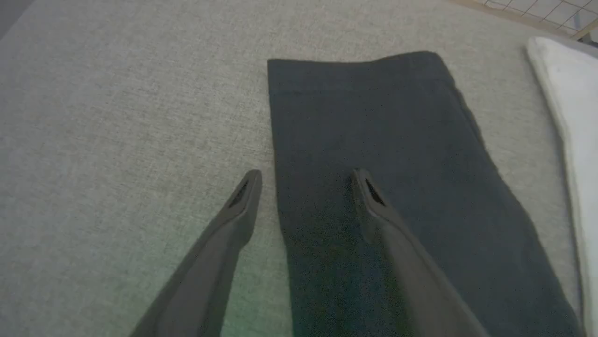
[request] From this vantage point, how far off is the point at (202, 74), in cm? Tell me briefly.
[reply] The point at (202, 74) sits 14.0cm from the camera.
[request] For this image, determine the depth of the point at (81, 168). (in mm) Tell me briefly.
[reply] Measured from the camera, the point at (81, 168) is 120mm away.
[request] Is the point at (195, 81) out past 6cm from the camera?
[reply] Yep
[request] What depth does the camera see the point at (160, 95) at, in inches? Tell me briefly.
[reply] From where the picture was taken, the point at (160, 95) is about 5.3in away.
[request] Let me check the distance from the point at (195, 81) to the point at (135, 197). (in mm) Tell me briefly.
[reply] The 3D distance between the point at (195, 81) and the point at (135, 197) comes to 73mm.
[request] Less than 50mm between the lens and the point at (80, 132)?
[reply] Nope
